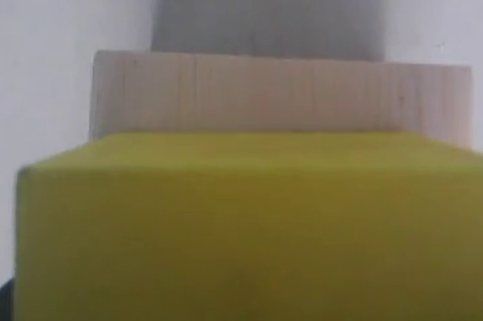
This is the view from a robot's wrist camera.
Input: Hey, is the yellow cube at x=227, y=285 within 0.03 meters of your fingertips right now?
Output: nope
